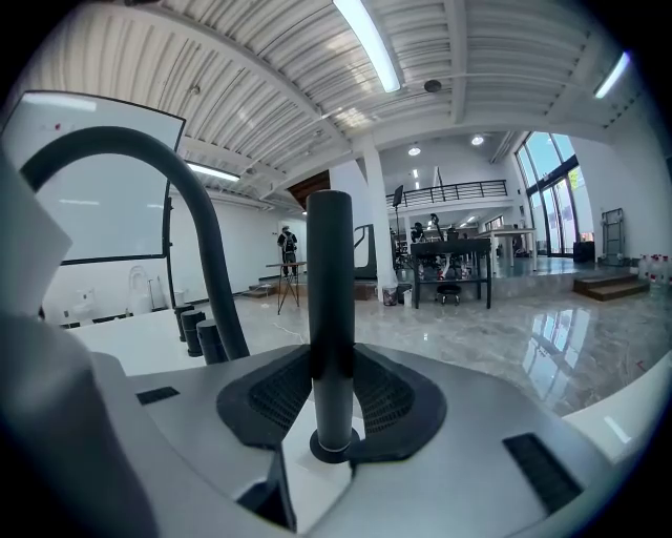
Along the viewing direction, how far away is the spot at pixel column 392, row 278?
(1) 2.23 meters
(2) 4.04 meters
1
Where along the depth axis is the spot at pixel column 224, row 150, counting from the camera?
(1) 3.57 meters
(2) 2.08 meters
2
Along the viewing direction, how far away is the spot at pixel column 413, row 128?
(1) 3.30 meters
(2) 1.92 meters
2
depth of the spot at pixel column 261, row 270
(1) 4.55 meters
(2) 2.18 meters
(3) 19.83 meters
(4) 9.50 meters
1
camera distance: the spot at pixel column 290, row 150 less than the spot at pixel column 276, row 173?
(1) No
(2) Yes
2
Now find how far the spot at pixel column 276, row 173 is from the spot at pixel column 392, row 278.
(1) 3.27 meters
(2) 5.60 meters
1
Would you say the spot at pixel column 307, row 140 lies more than 5 meters from where the camera is?
(1) No
(2) Yes
1
how far is it the spot at pixel column 307, row 140 to the spot at pixel column 261, row 270
(1) 5.58 meters
(2) 3.67 meters
2
